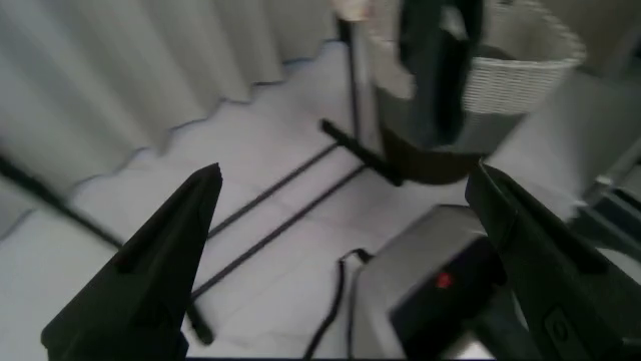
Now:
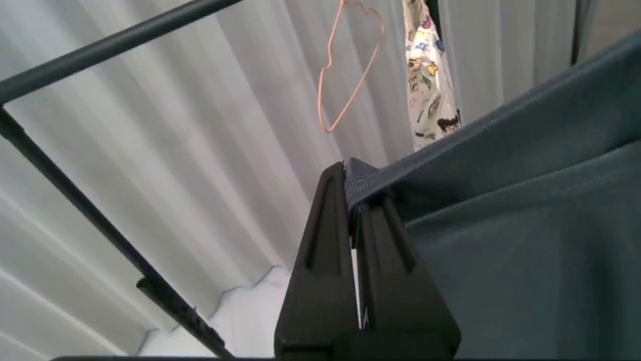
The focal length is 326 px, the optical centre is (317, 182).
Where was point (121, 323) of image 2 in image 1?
out of view
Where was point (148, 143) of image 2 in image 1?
out of view
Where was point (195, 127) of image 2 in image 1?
out of view
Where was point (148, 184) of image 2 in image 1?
out of view
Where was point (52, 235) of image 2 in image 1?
out of view
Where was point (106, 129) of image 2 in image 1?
out of view
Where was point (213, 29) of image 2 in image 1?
out of view
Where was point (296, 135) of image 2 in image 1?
out of view
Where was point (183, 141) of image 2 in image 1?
out of view
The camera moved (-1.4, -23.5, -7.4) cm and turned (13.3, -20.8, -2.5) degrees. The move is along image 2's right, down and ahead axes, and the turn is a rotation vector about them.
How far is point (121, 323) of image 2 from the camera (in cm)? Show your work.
In image 1: out of view, so can't triangulate
Estimated depth ≈ 137.5 cm
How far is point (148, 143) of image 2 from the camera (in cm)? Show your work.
In image 1: out of view, so can't triangulate
Estimated depth ≈ 108.7 cm
